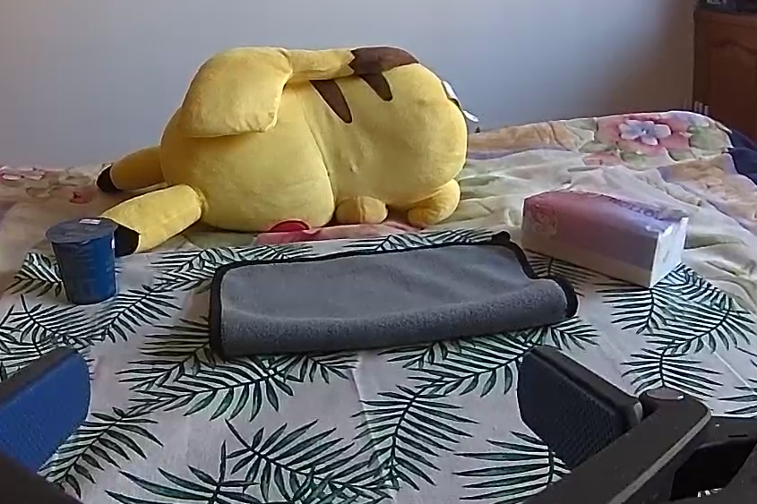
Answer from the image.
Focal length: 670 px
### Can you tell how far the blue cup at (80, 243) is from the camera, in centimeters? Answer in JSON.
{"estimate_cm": 56.7}

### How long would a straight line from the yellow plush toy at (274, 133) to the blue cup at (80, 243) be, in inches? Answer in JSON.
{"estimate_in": 11.4}

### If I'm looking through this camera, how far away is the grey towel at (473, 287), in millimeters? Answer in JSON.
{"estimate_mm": 559}

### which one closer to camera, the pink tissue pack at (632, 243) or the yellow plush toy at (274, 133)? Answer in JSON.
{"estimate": "pink tissue pack"}

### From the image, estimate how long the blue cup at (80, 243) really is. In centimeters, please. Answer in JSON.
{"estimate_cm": 7.8}

